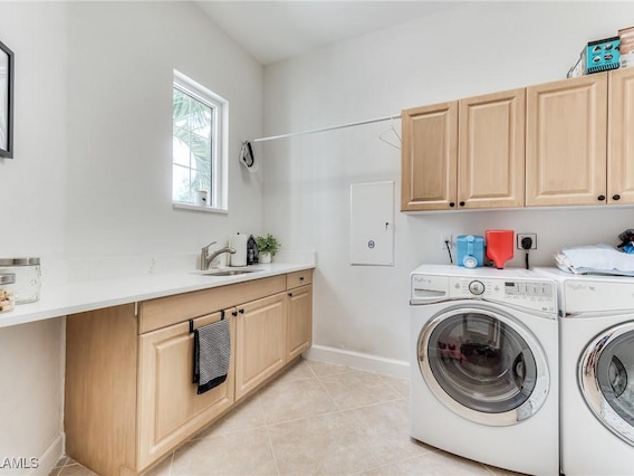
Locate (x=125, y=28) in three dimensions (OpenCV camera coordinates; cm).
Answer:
(-118, -129, 177)

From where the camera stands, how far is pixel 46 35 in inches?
54.0

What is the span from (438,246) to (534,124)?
38.8 inches

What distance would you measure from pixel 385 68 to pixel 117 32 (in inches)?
77.6

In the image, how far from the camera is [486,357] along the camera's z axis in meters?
1.49

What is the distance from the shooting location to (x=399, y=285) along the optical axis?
2410 mm

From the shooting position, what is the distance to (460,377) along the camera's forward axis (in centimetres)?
152

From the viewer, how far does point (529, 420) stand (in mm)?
1359

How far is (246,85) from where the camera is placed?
283 centimetres

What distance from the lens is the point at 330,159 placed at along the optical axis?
270 cm

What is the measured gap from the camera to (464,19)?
7.29 ft

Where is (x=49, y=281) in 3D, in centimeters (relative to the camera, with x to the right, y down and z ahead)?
(-129, 21, 139)

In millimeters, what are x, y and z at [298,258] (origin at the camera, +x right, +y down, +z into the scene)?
(-182, 201, 2813)

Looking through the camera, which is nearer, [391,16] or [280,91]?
[391,16]

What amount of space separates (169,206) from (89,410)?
4.12ft

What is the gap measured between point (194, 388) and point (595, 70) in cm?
284

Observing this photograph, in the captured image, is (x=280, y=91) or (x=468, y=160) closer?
(x=468, y=160)

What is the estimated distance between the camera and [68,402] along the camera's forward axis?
1434mm

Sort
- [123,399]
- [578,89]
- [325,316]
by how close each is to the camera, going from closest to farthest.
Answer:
1. [123,399]
2. [578,89]
3. [325,316]

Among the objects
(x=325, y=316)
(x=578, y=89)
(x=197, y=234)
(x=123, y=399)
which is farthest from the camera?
(x=325, y=316)

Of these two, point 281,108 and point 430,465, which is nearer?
point 430,465

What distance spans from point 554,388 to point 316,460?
1.20 metres

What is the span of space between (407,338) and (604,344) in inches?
50.0
